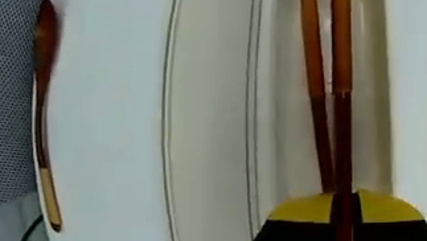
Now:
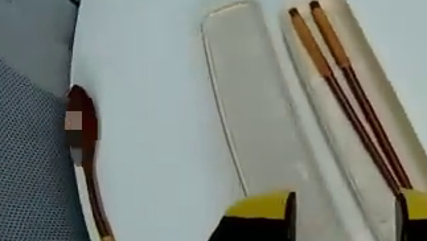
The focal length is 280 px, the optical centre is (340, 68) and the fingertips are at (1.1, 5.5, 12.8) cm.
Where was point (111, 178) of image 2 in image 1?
[59, 110]
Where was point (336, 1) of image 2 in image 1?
out of view
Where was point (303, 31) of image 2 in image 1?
[309, 14]
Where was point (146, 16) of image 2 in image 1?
out of view
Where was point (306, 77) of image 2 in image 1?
[286, 82]
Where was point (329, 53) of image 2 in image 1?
[330, 61]
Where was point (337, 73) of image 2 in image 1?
[329, 95]
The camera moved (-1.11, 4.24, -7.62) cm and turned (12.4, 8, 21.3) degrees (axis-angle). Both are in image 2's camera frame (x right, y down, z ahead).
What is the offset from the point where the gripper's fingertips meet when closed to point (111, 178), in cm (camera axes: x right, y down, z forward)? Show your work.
In image 1: (59, 110)
Lens distortion: too large to triangulate
Depth ≈ 15.6 cm
Right of the camera ≈ -18.5 cm
Down from the camera ≈ 8.9 cm
From the fingertips = (right, down, depth) - fingertips = (-18.5, 8.9, 15.6) - (1.1, 5.5, 12.8) = (-19.6, 3.4, 2.8) cm
Between the fingers? no
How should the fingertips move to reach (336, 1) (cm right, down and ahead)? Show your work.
In image 1: out of view, so can't triangulate
Depth ≈ 22.8 cm
Right of the camera = (x - centre x) · depth / focal length = (336 - 340) · 22.8 / 280 = -0.3 cm
Down from the camera = (y - centre y) · depth / focal length = (1 - 68) · 22.8 / 280 = -5.5 cm
From the fingertips = (right, down, depth) - fingertips = (-0.3, -5.5, 22.8) - (1.1, 5.5, 12.8) = (-1.4, -11.0, 10.0) cm
Between the fingers? no
